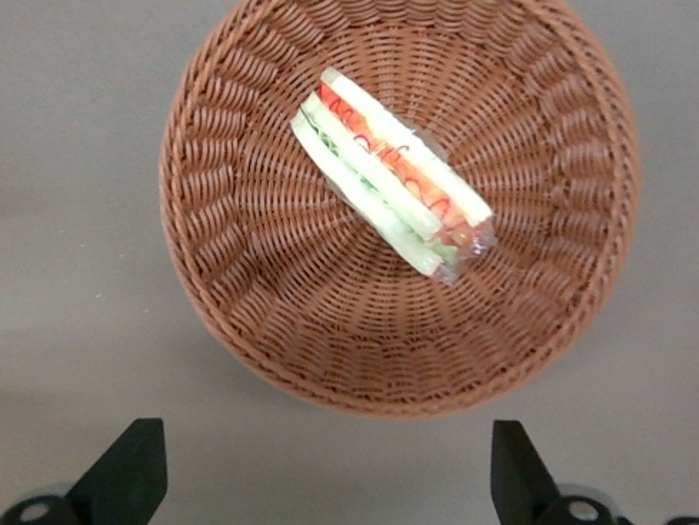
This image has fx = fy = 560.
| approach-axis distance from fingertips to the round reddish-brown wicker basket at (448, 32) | 220 millimeters |
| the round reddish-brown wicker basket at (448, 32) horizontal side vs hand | right |
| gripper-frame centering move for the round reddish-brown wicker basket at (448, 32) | right: 61 millimeters, up: 158 millimeters |
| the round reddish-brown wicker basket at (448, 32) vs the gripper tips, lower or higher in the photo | higher |
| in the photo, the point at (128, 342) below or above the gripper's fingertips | above |
